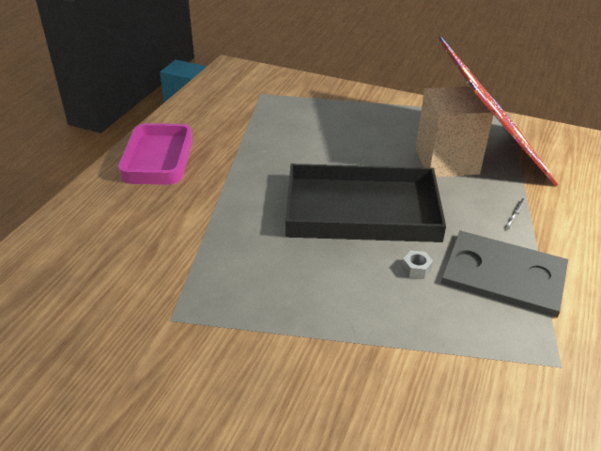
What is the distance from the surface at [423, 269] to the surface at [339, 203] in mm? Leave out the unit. 175
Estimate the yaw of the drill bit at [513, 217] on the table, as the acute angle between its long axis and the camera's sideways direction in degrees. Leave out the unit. 59
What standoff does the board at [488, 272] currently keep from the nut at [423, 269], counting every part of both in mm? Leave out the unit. 16
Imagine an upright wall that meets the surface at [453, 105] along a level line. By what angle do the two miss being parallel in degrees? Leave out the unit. 90
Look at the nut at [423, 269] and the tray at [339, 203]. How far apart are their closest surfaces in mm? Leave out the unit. 37
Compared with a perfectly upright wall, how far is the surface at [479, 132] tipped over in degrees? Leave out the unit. 0
